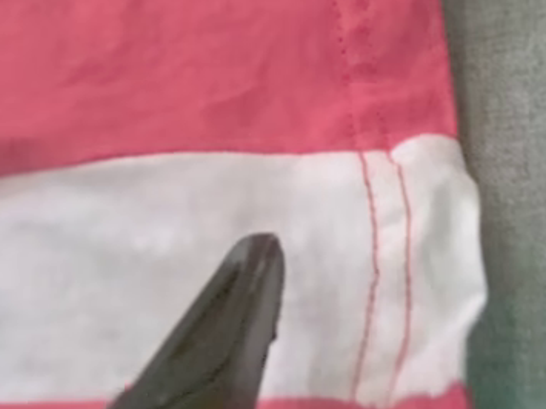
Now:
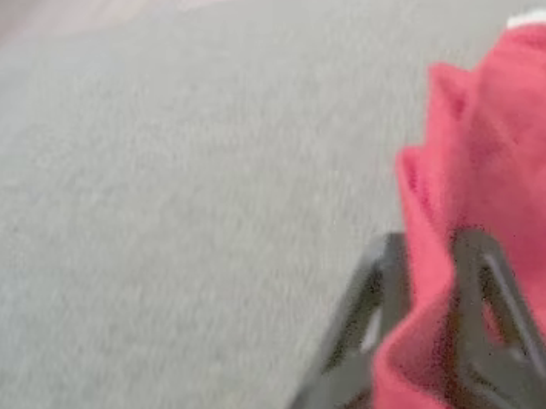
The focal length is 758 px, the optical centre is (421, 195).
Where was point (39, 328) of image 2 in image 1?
out of view
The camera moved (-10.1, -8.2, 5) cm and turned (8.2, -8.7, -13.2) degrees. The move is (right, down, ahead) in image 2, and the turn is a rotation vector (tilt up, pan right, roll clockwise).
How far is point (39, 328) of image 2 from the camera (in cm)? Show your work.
In image 1: out of view, so can't triangulate
Depth ≈ 27.8 cm
